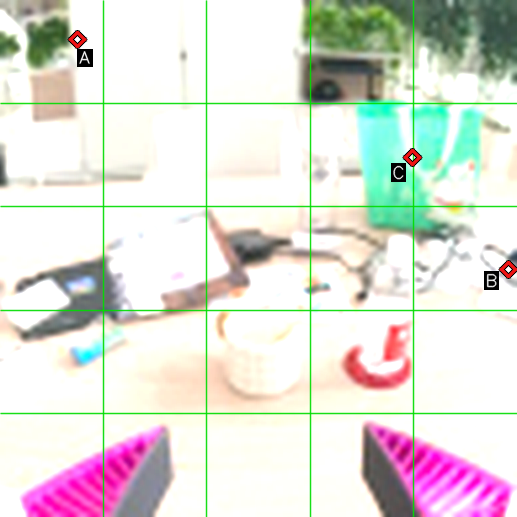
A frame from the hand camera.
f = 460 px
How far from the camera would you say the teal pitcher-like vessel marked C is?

Around 0.9 meters.

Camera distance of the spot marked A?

Around 2.7 meters.

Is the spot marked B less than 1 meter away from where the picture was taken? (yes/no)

Yes.

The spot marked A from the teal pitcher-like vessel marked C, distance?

Around 2.7 meters.

